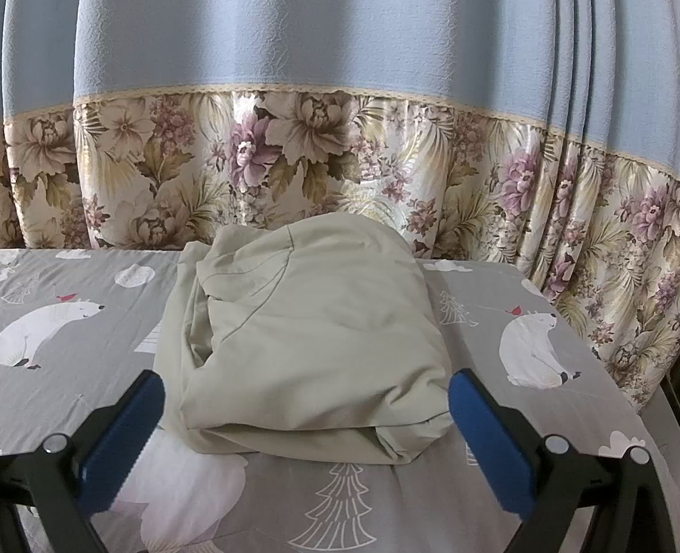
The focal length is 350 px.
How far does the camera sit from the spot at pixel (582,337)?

0.664 metres

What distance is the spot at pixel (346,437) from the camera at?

0.227 metres

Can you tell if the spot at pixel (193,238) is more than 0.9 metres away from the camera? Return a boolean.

false

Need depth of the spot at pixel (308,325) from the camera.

0.247 metres

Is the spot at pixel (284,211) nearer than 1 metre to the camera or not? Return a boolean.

true

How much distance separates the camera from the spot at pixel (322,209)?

0.615 metres

